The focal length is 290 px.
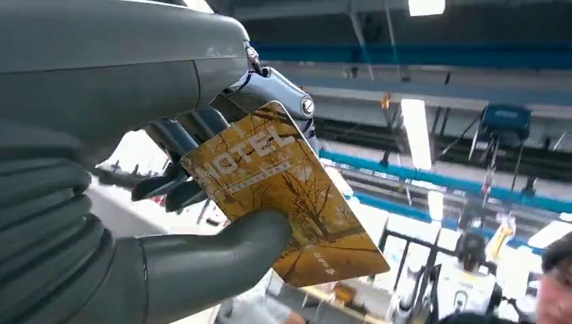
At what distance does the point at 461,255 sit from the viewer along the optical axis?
1587mm

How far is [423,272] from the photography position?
1689mm

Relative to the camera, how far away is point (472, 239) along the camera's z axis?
1.611m

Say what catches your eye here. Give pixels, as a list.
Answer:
- hotel card (287,196)
